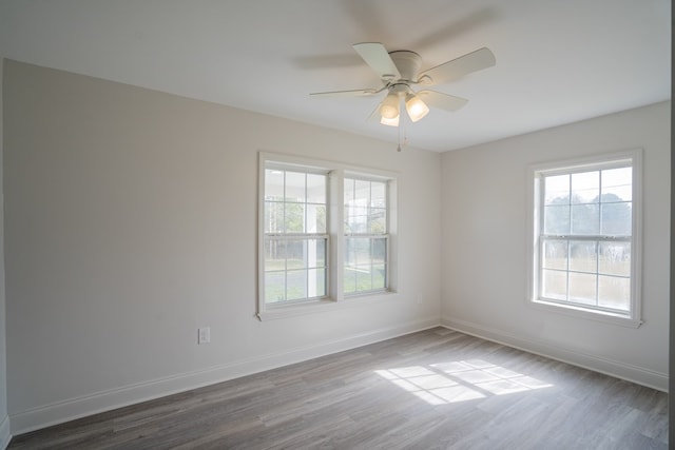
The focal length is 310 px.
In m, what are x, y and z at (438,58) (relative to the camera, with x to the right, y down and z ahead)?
(0.65, -1.07, 2.00)

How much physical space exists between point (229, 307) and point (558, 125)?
150 inches

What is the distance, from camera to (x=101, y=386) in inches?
90.4

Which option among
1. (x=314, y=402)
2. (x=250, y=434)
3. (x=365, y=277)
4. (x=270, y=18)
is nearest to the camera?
(x=270, y=18)

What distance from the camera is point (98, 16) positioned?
1624mm

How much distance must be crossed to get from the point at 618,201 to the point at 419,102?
240cm

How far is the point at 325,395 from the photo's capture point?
2.56 m

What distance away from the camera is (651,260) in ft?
8.91

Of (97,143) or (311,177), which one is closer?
(97,143)

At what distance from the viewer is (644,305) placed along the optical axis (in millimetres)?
2758

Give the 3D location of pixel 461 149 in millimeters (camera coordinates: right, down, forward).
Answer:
(1685, -1033, 4230)

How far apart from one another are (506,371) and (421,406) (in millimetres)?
1139

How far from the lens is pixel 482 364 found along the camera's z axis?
3160 mm

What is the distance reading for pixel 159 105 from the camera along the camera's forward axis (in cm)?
252

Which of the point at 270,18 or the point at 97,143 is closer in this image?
the point at 270,18

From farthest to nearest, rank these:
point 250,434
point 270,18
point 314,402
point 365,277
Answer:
point 365,277
point 314,402
point 250,434
point 270,18

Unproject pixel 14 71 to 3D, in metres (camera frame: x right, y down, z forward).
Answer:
(-2.12, -1.01, 2.04)

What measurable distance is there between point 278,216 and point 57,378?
2063 mm

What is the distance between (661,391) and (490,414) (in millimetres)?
1623

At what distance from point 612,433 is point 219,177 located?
3503 millimetres

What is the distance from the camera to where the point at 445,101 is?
2.16m

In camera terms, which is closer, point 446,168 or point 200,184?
point 200,184

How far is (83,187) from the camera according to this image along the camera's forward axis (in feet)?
7.35
